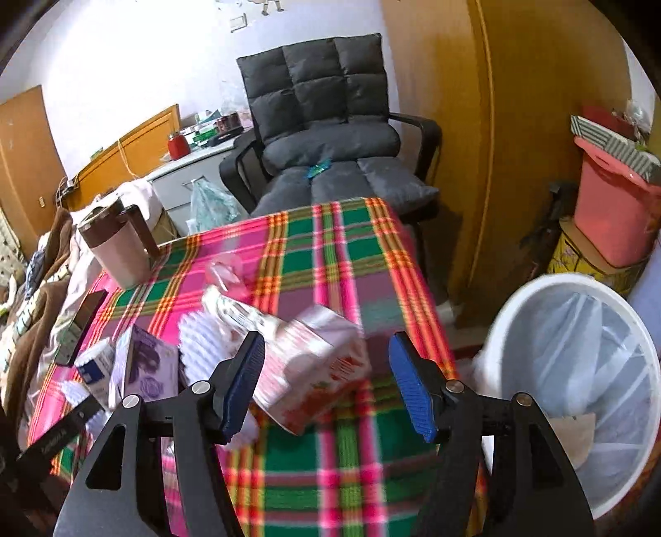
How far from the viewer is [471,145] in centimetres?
39.1

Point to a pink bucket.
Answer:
[616, 207]

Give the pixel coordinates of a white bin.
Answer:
(578, 364)

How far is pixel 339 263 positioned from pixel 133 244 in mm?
315

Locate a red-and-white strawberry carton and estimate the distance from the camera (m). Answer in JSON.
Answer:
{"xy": [314, 372], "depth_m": 0.136}

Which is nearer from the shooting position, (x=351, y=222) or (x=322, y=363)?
(x=322, y=363)

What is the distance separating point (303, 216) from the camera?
0.355m

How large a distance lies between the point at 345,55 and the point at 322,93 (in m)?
0.140

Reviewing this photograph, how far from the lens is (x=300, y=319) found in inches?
6.11

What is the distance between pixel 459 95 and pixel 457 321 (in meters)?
0.599

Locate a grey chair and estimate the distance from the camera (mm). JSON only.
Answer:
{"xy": [326, 136], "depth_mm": 663}

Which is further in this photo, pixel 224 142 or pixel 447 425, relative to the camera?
pixel 224 142

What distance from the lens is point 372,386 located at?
165mm

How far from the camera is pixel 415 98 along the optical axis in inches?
25.65

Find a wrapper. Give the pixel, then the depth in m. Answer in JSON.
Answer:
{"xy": [240, 314], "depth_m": 0.189}

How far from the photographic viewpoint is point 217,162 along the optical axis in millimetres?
728

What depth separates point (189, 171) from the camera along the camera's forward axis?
2.444 ft

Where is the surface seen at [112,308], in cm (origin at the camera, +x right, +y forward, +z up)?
(-33.1, 29.4, -5.5)

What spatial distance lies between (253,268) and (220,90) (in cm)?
104.4

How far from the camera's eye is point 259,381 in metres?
0.128

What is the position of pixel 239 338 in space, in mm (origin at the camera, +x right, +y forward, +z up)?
(-62, 178, -48)

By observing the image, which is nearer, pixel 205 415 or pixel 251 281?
pixel 205 415
